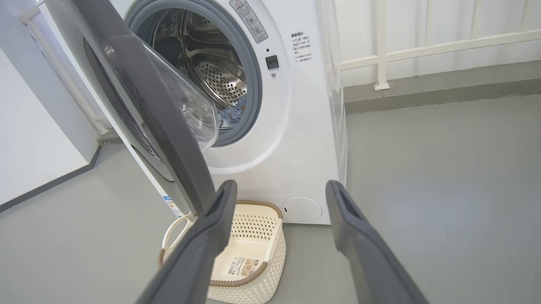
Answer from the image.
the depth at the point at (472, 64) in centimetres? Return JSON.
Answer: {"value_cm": 105.5}
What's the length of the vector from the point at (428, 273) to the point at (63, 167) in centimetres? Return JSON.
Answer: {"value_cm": 202.2}
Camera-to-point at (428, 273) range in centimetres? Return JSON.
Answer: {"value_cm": 45.3}
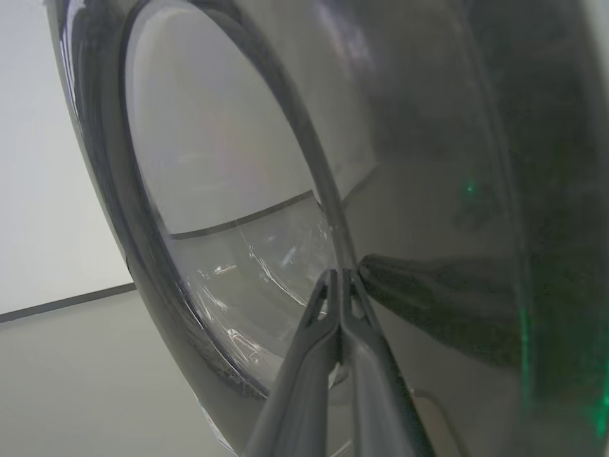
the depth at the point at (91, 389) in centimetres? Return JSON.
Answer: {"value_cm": 88.5}
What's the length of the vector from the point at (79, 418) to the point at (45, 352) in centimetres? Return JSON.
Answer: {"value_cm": 49.4}
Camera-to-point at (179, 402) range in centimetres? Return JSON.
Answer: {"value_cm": 75.0}
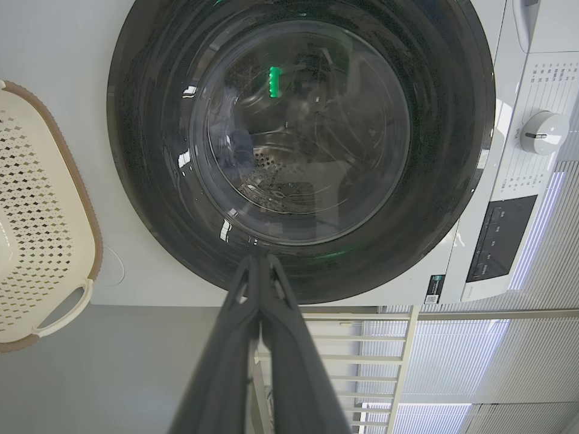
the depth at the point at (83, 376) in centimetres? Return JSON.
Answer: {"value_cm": 56.9}
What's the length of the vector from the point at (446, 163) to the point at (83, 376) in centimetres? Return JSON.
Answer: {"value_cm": 75.7}
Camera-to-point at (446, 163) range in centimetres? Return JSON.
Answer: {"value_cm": 36.1}
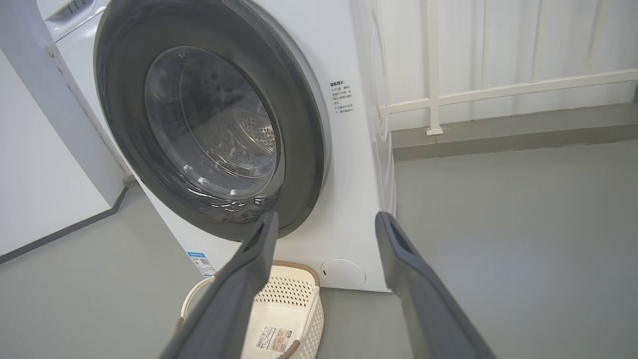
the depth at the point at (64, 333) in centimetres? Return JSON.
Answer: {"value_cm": 71.1}
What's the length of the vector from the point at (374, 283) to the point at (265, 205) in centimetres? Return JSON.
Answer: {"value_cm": 30.5}
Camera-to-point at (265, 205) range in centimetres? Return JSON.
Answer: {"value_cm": 47.3}
